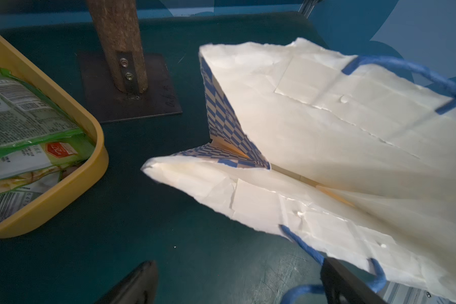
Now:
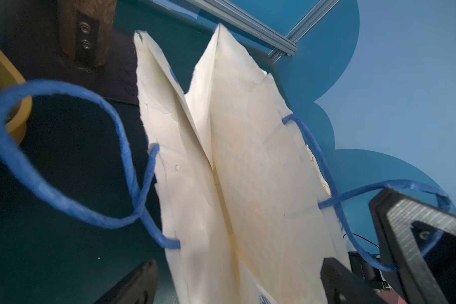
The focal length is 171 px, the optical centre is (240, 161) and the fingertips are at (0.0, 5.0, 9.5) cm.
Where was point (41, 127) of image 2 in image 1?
[117, 152]
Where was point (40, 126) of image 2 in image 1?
[116, 151]
